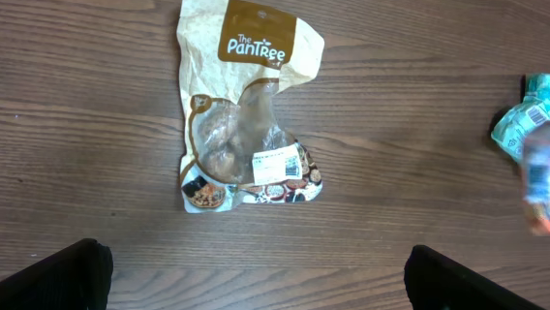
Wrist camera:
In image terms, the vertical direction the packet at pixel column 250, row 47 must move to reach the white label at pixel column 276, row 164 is down.
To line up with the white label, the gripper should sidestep right.
